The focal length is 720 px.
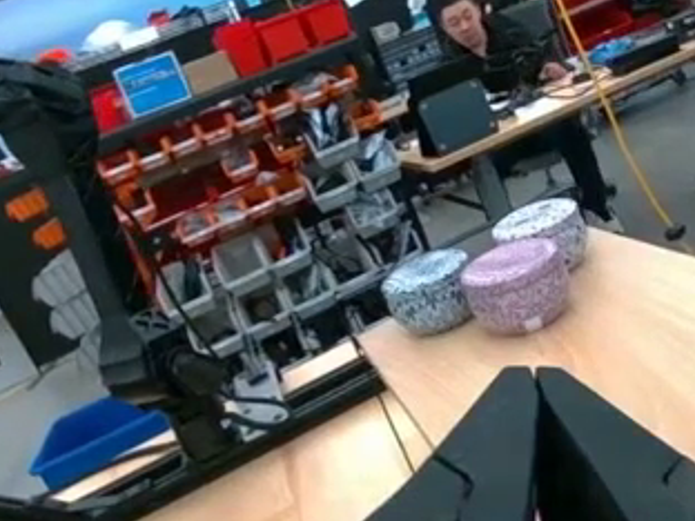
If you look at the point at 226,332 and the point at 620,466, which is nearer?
the point at 620,466

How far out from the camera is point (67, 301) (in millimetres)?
2760

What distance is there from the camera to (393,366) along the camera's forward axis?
0.453m

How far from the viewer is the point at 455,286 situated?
45.5cm

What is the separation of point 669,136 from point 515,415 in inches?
178.98

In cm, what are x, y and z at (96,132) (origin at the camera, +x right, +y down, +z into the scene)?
(-23.0, -12.0, 71.9)

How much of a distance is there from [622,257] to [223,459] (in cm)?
47.1

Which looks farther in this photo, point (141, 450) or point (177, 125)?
point (177, 125)

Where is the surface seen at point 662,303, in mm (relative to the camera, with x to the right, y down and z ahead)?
(174, 24, 376)

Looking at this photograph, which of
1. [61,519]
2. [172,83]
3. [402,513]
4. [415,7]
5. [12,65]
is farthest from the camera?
[415,7]

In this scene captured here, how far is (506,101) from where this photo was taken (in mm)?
2629

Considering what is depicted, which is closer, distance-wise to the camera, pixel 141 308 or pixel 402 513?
pixel 402 513

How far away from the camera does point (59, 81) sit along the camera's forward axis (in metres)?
0.693

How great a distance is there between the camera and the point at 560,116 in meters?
2.318

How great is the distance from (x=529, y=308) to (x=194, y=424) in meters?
0.445

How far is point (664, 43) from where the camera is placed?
2.528 m

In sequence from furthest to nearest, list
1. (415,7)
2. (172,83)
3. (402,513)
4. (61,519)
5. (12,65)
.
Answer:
(415,7) > (172,83) > (61,519) > (12,65) > (402,513)

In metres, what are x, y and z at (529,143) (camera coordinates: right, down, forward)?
(0.766, -0.490, 2.948)

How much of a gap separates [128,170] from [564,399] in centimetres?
232.7

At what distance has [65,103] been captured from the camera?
69.4 centimetres

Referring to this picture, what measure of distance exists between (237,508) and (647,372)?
0.461m

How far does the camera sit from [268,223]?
2380 millimetres

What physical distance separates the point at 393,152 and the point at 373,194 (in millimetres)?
155
